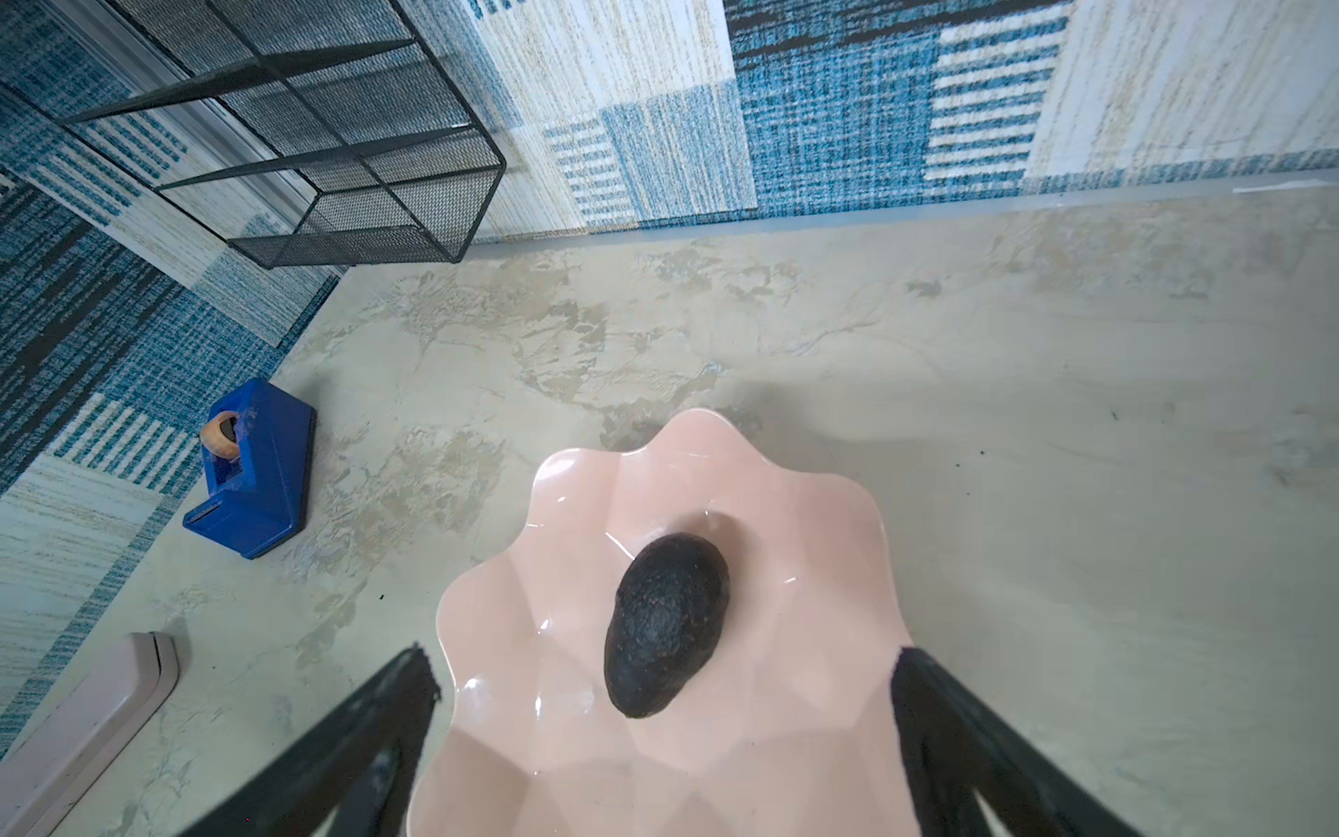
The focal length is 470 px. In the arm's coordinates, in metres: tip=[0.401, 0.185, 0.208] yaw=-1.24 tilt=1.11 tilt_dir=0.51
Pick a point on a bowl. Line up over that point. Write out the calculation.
Bowl: pixel (818, 508)
Spot straight below the gripper: (779, 730)
Error right in the image: about 0.038 m
Error up in the image: about 0.086 m
Image right, in the arm's axes = (cos(yaw), sin(yaw)) = (cos(-1.24), sin(-1.24)) = (0.325, -0.946)
Image up, in the arm's axes = (-sin(yaw), cos(yaw)) = (0.946, 0.325)
Move = error right * image right + error up * image up = 0.038 * (0.325, -0.946) + 0.086 * (0.946, 0.325) = (0.094, -0.008) m
Target = tip + move = (0.401, 0.185) + (0.094, -0.008) = (0.495, 0.177) m
Distance to move = sqrt(0.094^2 + (-0.008)^2) = 0.094 m
Lined up already (within 0.02 m)? 0.094 >= 0.02, so no
